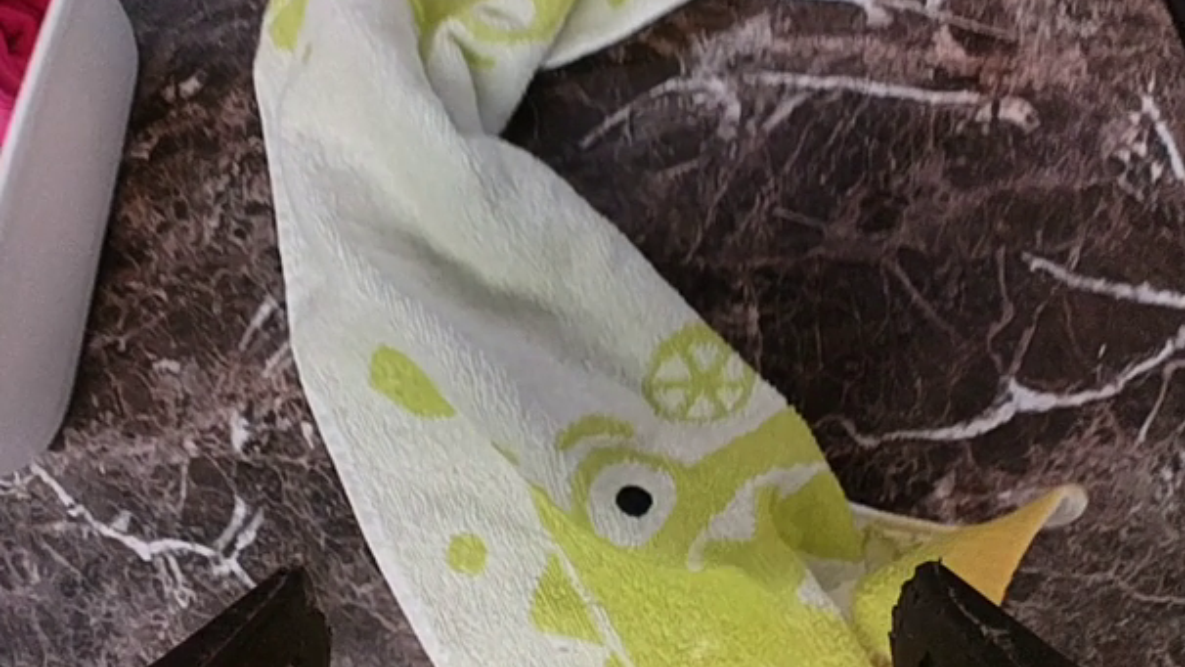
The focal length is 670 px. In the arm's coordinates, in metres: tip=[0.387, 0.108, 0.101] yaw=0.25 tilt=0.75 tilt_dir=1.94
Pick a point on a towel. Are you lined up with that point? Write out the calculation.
Towel: at (618, 540)
Going straight down, the gripper lands at: (640, 560)
Offset right in the image ≈ -0.006 m
Offset up in the image ≈ 0.005 m
Image right, in the arm's axes = (cos(yaw), sin(yaw)) = (cos(0.25), sin(0.25)) = (0.969, 0.247)
Image up, in the arm's axes = (-sin(yaw), cos(yaw)) = (-0.247, 0.969)
Move = offset right × image right + offset up × image up = -0.006 × (0.969, 0.247) + 0.005 × (-0.247, 0.969) = (-0.007, 0.003) m
Goal = tip + move = (0.387, 0.108) + (-0.007, 0.003) = (0.380, 0.111) m
Length of the move = √((-0.007)² + 0.003²) = 0.008 m
Lined up (within 0.02 m)? 0.008 < 0.02, so yes
